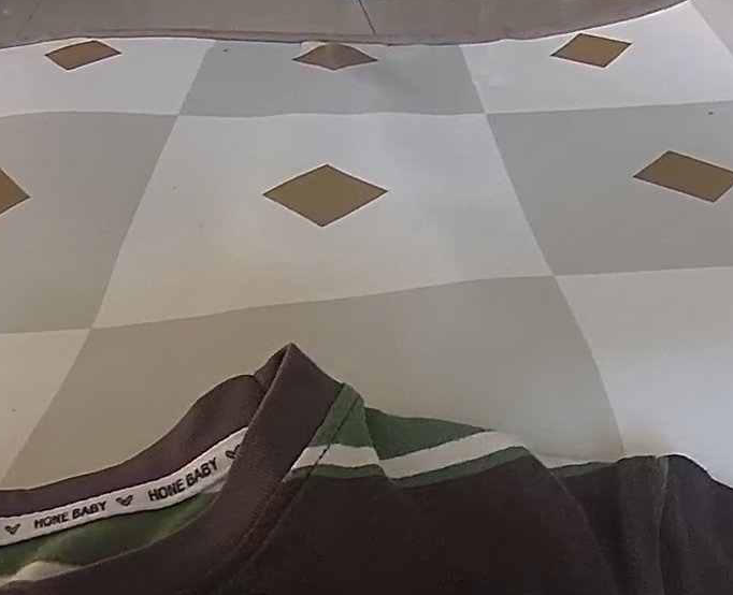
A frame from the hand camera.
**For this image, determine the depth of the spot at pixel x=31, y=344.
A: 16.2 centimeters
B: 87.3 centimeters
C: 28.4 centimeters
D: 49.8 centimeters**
C

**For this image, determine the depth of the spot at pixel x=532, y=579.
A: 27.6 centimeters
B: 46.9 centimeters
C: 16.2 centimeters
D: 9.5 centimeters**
C

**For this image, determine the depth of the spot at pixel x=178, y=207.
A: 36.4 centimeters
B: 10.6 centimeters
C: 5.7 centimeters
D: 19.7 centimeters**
A

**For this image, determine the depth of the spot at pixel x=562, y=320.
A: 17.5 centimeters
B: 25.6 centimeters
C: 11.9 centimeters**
B

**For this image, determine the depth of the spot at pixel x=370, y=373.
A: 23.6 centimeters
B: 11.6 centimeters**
A

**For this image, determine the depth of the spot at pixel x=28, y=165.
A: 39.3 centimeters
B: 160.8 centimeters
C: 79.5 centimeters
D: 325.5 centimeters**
A

